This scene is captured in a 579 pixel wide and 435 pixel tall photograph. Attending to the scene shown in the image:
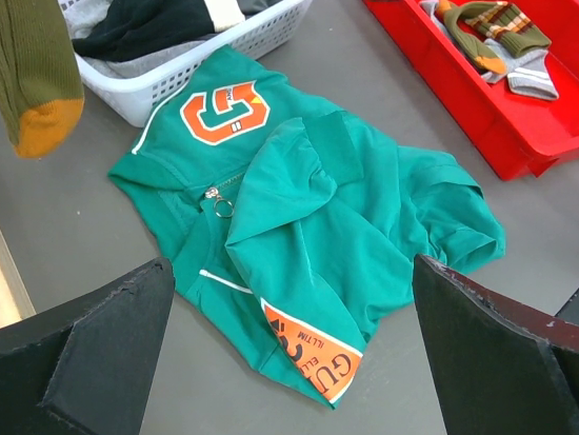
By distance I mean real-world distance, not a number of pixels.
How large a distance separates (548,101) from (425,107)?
0.673 feet

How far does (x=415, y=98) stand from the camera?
567 millimetres

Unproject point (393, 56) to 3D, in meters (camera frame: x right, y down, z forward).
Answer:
(0.154, -0.240, 0.607)

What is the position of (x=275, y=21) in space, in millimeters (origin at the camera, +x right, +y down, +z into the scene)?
(-17, -236, 490)

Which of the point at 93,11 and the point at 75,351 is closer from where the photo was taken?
the point at 75,351

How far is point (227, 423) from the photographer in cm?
33.5

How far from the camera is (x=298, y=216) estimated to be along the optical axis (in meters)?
0.36

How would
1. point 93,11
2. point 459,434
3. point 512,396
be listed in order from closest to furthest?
1. point 512,396
2. point 459,434
3. point 93,11

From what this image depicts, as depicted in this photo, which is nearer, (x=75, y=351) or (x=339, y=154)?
(x=75, y=351)

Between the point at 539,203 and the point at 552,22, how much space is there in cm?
35.1

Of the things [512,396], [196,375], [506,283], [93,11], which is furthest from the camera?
[93,11]

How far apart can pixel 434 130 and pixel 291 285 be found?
0.32 metres

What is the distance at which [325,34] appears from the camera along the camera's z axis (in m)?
0.61

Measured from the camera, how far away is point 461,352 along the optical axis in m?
0.10

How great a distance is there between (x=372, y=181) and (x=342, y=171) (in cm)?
3.1

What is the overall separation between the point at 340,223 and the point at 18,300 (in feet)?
0.91

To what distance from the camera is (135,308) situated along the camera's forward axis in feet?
0.38

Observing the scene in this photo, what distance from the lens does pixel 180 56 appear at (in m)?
0.40

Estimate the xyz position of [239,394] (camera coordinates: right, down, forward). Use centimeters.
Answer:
(-4.2, 14.9, 34.7)

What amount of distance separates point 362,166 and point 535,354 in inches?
13.78

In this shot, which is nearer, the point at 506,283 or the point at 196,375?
the point at 196,375

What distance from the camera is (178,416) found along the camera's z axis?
0.33m

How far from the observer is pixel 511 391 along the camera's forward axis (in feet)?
0.27
